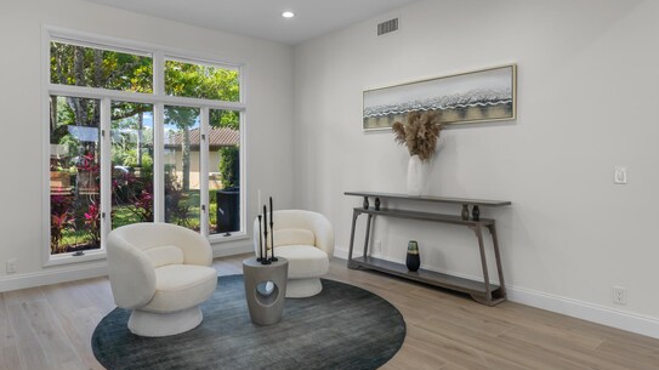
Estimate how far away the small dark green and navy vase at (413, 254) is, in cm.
432.4
